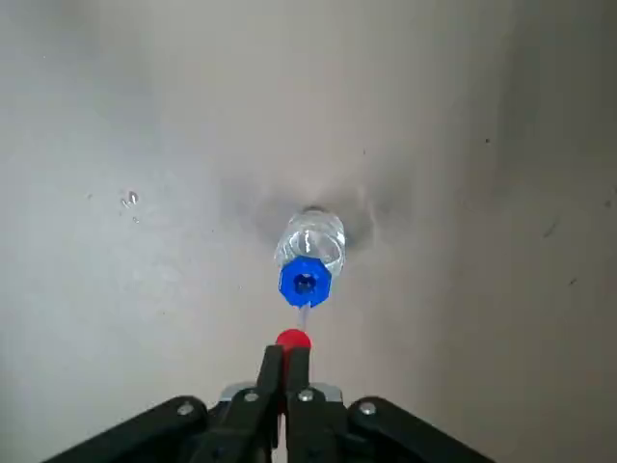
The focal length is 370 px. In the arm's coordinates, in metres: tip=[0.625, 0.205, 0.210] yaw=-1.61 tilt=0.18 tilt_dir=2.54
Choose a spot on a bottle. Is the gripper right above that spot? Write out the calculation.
Bottle: pixel (309, 256)
Spot straight below the gripper: (311, 277)
Error right in the image ~ -0.002 m
Error up in the image ~ 0.009 m
Image right, in the arm's axes = (cos(yaw), sin(yaw)) = (cos(-1.61), sin(-1.61)) = (-0.039, -0.999)
Image up, in the arm's axes = (-sin(yaw), cos(yaw)) = (0.999, -0.039)
Move = error right * image right + error up * image up = -0.002 * (-0.039, -0.999) + 0.009 * (0.999, -0.039) = (0.009, 0.002) m
Goal = tip + move = (0.625, 0.205) + (0.009, 0.002) = (0.634, 0.207) m
Distance to move = sqrt(0.009**2 + 0.002**2) = 0.009 m
Lined up (within 0.02 m)? 0.009 < 0.02, so yes
